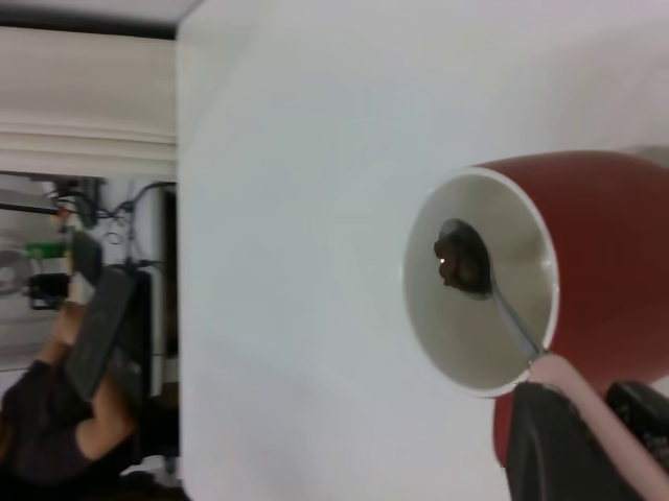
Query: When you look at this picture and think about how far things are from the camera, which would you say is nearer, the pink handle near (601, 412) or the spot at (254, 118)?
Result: the pink handle near (601, 412)
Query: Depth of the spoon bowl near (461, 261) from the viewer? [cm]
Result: 19.6 cm
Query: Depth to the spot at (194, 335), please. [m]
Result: 0.761 m
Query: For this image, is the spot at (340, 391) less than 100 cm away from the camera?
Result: yes
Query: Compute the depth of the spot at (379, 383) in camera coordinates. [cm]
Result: 41.6 cm
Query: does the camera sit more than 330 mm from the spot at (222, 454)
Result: yes
